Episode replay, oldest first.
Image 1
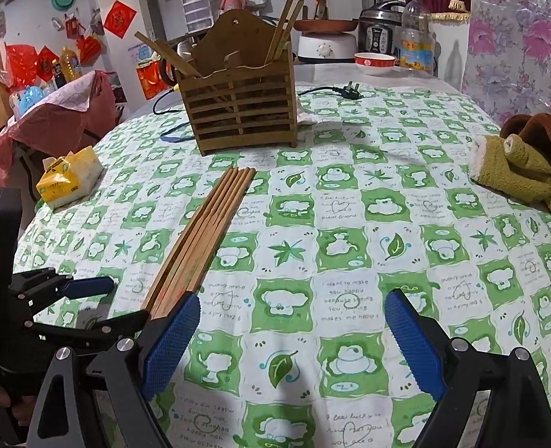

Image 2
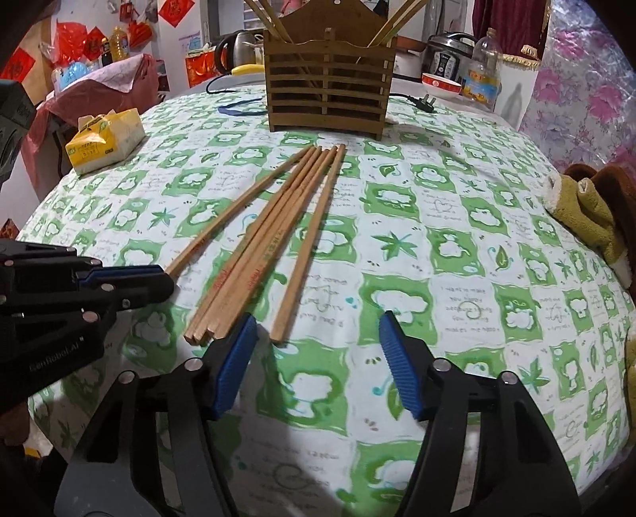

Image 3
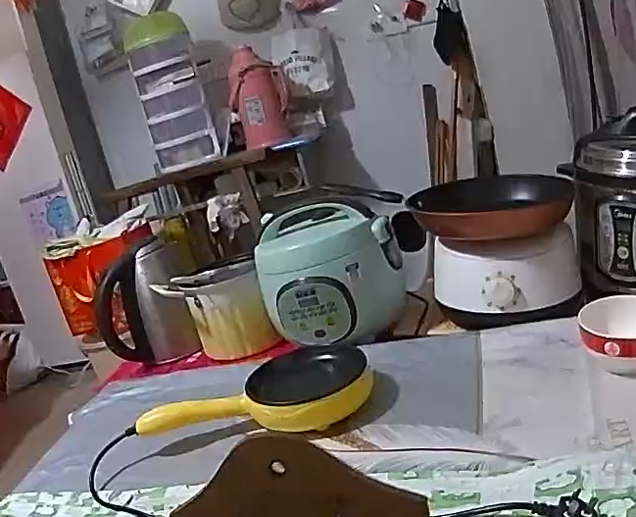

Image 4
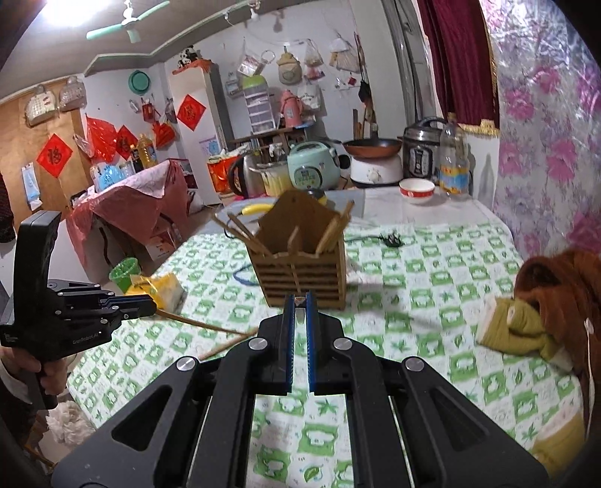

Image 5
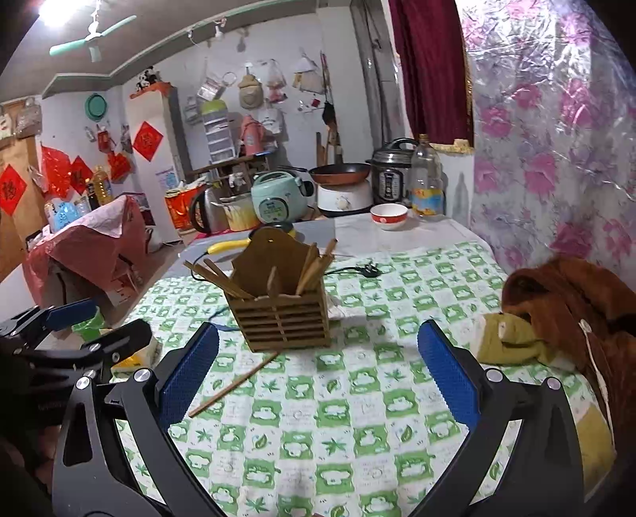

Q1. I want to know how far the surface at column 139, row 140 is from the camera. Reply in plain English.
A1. In this image, the depth of the surface at column 139, row 140 is roughly 182.3 cm.

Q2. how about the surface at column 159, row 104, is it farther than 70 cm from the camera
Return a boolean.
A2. True

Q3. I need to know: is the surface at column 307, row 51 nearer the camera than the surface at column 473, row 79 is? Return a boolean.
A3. False

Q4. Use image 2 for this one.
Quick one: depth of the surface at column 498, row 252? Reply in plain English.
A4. Along the camera's viewing axis, the surface at column 498, row 252 is 15.6 cm out.

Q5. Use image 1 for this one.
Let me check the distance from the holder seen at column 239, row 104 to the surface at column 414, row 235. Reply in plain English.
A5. Straight-line distance, the holder seen at column 239, row 104 to the surface at column 414, row 235: 25.0 cm.

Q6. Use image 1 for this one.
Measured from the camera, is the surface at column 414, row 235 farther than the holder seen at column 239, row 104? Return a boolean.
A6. False

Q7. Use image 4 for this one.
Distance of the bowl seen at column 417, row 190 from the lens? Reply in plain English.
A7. In camera coordinates, the bowl seen at column 417, row 190 has a depth of 63.5 cm.

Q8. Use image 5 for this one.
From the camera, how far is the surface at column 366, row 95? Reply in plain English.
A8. Relative to the camera, the surface at column 366, row 95 sits at a depth of 187.7 cm.

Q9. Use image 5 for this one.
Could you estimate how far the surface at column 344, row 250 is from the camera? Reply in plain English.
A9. From where the picture was taken, the surface at column 344, row 250 is about 68.6 cm away.

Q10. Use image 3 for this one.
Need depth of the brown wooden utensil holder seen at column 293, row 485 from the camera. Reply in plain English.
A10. The brown wooden utensil holder seen at column 293, row 485 lies at roughly 28.5 cm from the camera.

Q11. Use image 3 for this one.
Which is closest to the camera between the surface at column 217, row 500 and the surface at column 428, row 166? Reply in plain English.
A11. Comparing how far the surface at column 217, row 500 and the surface at column 428, row 166 are from the camera, the nearer is the surface at column 217, row 500.

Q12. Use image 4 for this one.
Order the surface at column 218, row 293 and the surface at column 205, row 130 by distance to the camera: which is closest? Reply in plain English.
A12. Between the surface at column 218, row 293 and the surface at column 205, row 130, the one closer to the camera is the surface at column 218, row 293.

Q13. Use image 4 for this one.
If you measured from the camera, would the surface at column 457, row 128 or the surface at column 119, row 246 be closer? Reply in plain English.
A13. The surface at column 457, row 128 and the surface at column 119, row 246 differ in depth, and the closer of them is the surface at column 457, row 128.

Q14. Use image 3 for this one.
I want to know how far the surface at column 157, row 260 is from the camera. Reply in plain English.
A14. From the lens, the surface at column 157, row 260 is about 105.7 cm away.

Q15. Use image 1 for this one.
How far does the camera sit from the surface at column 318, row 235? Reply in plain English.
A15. The surface at column 318, row 235 lies at roughly 21.0 cm from the camera.

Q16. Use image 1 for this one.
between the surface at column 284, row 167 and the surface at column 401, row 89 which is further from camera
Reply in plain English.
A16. Of the two, the surface at column 284, row 167 and the surface at column 401, row 89, the farther is the surface at column 401, row 89.

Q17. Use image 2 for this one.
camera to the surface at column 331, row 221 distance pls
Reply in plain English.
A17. Looking through the camera, the surface at column 331, row 221 is about 17.3 cm away.

